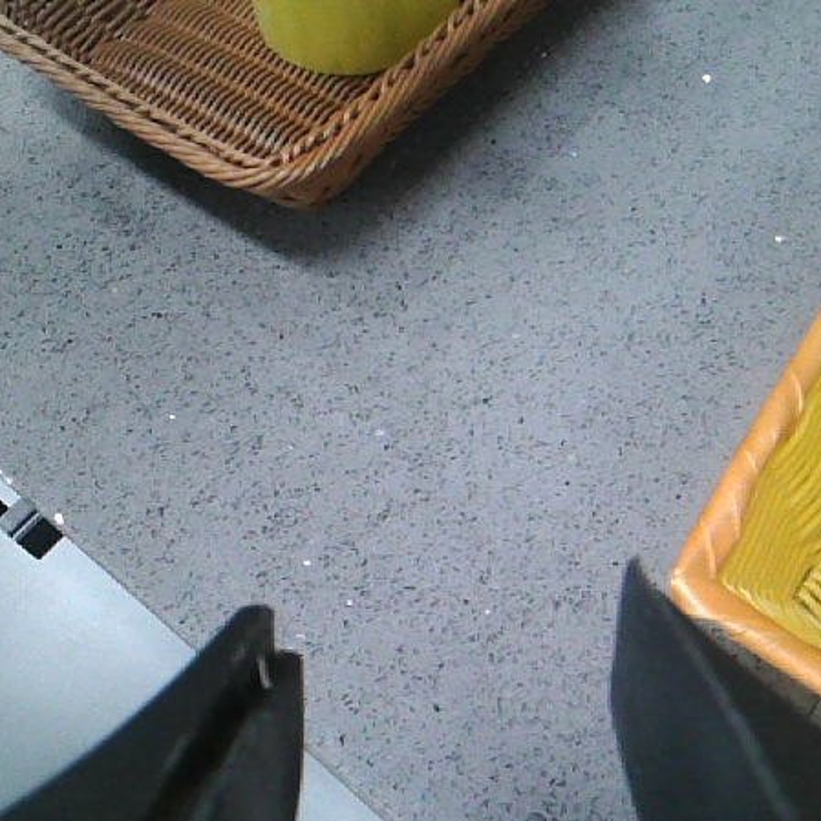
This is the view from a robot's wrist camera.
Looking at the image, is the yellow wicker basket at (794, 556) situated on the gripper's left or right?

right

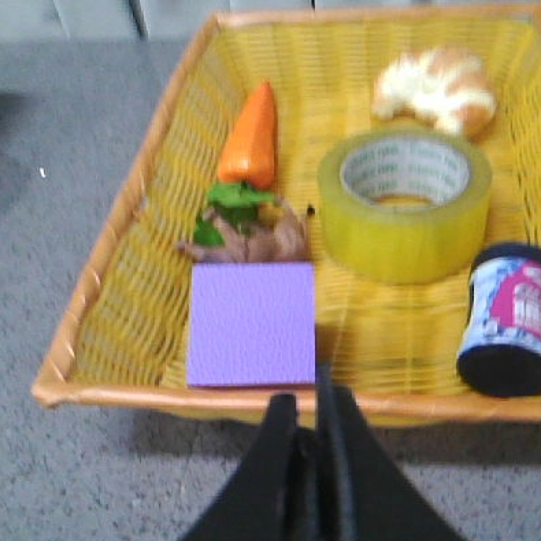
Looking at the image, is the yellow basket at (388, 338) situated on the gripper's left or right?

right

